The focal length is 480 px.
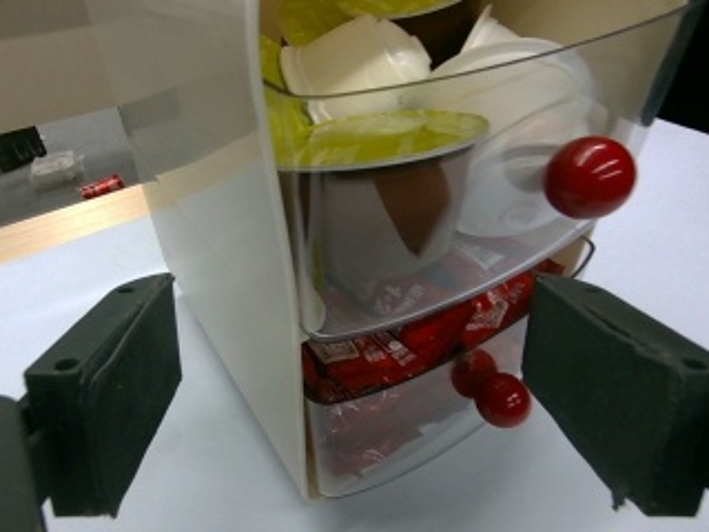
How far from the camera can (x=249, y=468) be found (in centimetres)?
19.5

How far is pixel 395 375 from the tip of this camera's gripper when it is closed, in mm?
46

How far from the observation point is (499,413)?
15.3 cm

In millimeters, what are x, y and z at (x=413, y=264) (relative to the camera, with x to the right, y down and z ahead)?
(13, 0, 107)

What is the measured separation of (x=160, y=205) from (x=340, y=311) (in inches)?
4.97

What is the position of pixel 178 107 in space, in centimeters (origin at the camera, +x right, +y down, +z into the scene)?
(-4.4, -4.0, 11.7)

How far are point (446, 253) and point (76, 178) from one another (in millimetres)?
1995

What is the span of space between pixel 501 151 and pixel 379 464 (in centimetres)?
11.3

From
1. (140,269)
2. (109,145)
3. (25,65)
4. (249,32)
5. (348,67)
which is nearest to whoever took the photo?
(249,32)

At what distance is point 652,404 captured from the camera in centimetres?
7.2

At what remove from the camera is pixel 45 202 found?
1616 mm

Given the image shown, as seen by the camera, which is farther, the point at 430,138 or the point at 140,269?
the point at 140,269

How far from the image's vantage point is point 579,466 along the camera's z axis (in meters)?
0.201

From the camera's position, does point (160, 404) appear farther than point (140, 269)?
No

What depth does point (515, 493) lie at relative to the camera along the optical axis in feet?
0.630

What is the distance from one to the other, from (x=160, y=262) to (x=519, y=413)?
0.232 m

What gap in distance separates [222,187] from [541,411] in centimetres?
17.8

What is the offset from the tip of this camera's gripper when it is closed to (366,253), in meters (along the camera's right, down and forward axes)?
(0.003, -0.010, -0.014)

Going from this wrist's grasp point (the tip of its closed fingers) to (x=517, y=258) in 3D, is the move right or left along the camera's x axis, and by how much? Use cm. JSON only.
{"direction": "right", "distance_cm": 4.1}

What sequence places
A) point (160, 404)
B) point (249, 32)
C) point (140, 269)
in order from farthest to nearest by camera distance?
point (140, 269) > point (160, 404) > point (249, 32)

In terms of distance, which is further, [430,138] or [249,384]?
[249,384]

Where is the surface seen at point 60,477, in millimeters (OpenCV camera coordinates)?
(-42, 30, 65)

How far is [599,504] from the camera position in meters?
0.190

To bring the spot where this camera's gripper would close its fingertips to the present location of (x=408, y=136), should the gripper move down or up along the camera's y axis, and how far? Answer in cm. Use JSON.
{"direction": "up", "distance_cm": 3.1}

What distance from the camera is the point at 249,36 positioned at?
70 millimetres

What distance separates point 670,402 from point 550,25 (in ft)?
0.430

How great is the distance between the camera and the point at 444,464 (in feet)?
0.657
